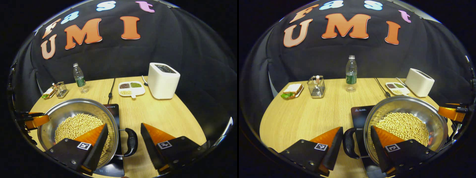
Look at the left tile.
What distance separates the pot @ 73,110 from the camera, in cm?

23.5

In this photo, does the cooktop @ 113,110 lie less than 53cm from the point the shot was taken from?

Yes.

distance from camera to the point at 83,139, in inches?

3.1

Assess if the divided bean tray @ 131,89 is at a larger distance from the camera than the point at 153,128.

Yes.

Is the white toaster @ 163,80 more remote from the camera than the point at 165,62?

No.

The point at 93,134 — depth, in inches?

3.8

